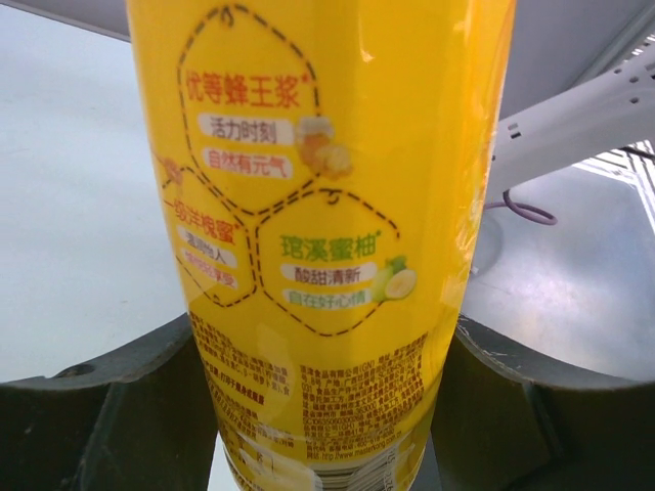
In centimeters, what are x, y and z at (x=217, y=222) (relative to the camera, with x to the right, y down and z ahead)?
(-1.8, -0.4, 6.5)

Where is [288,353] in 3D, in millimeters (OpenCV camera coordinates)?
(-8, 19, 73)

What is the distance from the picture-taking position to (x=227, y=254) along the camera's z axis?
6.7 cm

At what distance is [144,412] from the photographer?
7.4 cm

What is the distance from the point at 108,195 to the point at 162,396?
0.439 meters

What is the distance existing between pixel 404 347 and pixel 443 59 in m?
0.051

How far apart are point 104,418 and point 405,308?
0.053 meters

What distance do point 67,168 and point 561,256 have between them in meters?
0.666

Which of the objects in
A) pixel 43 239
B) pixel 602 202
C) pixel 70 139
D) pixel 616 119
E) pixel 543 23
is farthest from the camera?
pixel 602 202

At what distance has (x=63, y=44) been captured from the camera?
21.35 inches

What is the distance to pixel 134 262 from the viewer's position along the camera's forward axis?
0.422m

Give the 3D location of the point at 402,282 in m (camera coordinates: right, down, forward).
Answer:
(0.012, 0.006, 0.070)

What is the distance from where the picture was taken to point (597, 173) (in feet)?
2.357

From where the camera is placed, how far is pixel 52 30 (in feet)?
1.804

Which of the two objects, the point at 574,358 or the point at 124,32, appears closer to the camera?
the point at 574,358

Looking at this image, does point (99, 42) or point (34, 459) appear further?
point (99, 42)

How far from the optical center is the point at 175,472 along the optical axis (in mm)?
90

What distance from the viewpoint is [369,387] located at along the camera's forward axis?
0.079 meters

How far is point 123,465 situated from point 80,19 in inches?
29.28

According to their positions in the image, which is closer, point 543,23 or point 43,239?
point 43,239

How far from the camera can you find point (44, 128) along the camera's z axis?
1.547 ft

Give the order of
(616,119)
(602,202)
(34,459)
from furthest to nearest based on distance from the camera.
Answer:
(602,202), (616,119), (34,459)

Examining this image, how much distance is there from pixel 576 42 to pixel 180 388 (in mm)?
707
